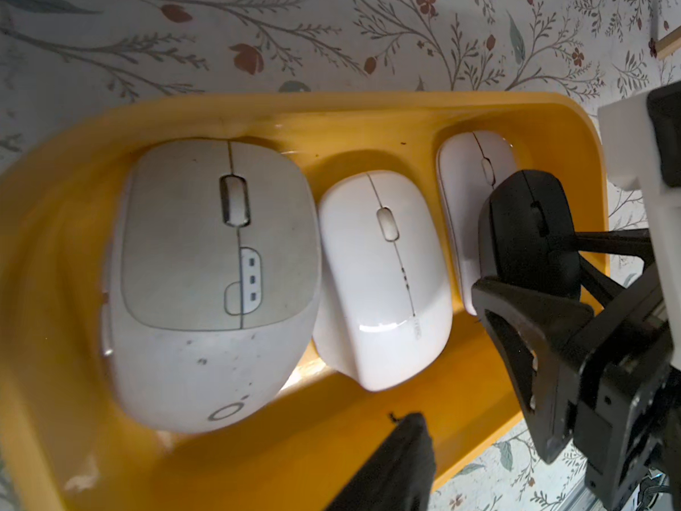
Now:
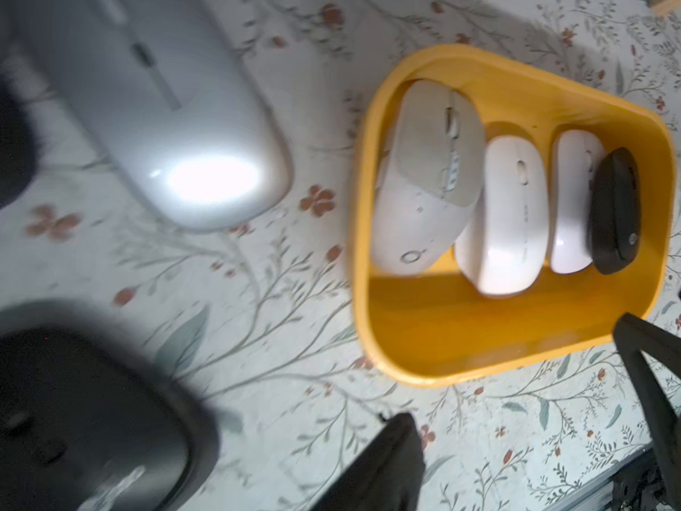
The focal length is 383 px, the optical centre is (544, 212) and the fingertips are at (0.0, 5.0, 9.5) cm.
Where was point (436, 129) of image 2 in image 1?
[202, 222]
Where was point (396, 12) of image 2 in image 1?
[90, 42]
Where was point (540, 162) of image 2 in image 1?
[416, 194]
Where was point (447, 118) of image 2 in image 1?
[222, 197]
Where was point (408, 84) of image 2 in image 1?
[130, 159]
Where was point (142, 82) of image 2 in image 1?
out of view
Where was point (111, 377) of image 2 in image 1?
out of view
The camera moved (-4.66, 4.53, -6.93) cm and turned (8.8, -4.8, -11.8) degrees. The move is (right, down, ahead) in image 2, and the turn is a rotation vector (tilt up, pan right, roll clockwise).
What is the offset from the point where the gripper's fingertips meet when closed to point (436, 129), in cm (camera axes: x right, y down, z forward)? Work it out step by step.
Same point in image 1: (202, 222)
Lens distortion: small
With the camera's turn undone = (202, 222) rotated by (-8.8, 4.8, 11.8) degrees = (254, 215)
Shift in x = 254 - 436 = -182 px
Pixels from centre = 254 - 544 = -290 px
Depth = (focal length × move right - pixels from centre × move ahead) / shift = (383 × (-4.66) - (-290) × (-6.93)) / (-182) = (-1784.78 - 2009.7) / (-182) = -3794.48 / (-182) = 20.8 cm
Right of the camera ≈ -5.9 cm
Down from the camera ≈ -4.2 cm
From the fingertips = (right, down, depth) - fingertips = (-5.9, -4.2, 20.8) - (0.0, 5.0, 9.5) = (-5.9, -9.2, 11.3) cm
Between the fingers? no
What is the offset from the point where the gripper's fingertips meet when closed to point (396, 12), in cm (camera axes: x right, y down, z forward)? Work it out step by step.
Same point in image 1: (90, 42)
Lens distortion: small
With the camera's turn undone = (90, 42) rotated by (-8.8, 4.8, 11.8) degrees = (217, 47)
Shift in x = 217 - 396 = -179 px
Pixels from centre = 217 - 544 = -327 px
Depth = (focal length × move right - pixels from centre × move ahead) / shift = (383 × (-4.66) - (-327) × (-6.93)) / (-179) = (-1784.78 - 2266.11) / (-179) = -4050.89 / (-179) = 22.6 cm
Right of the camera ≈ -8.8 cm
Down from the camera ≈ -11.0 cm
From the fingertips = (right, down, depth) - fingertips = (-8.8, -11.0, 22.6) - (0.0, 5.0, 9.5) = (-8.8, -16.0, 13.1) cm
Between the fingers? no
